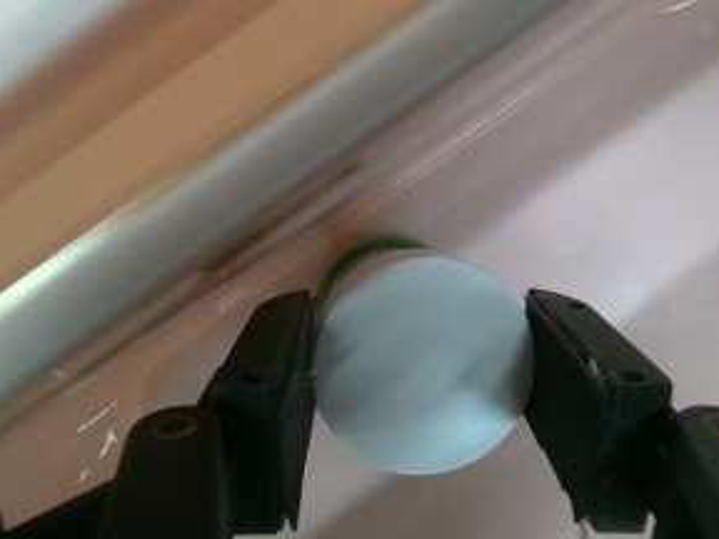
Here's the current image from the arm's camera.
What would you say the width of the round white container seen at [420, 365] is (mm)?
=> Looks like 37 mm.
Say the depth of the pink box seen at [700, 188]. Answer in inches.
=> Estimated at 5.9 in.
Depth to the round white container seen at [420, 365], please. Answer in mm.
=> That's 93 mm.
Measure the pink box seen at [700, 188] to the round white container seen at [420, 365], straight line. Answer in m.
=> About 0.110 m, straight-line.
